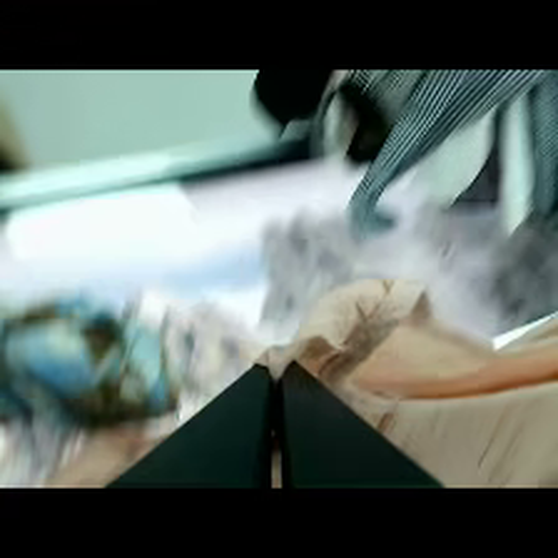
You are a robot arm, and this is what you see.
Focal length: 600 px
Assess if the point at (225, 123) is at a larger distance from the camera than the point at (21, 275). Yes.
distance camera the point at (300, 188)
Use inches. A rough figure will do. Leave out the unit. 39
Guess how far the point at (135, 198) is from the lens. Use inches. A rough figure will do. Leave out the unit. 40
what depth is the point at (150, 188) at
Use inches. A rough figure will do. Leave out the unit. 41
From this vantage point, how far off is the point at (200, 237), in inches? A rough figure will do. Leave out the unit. 37
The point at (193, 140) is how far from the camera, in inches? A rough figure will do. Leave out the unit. 42
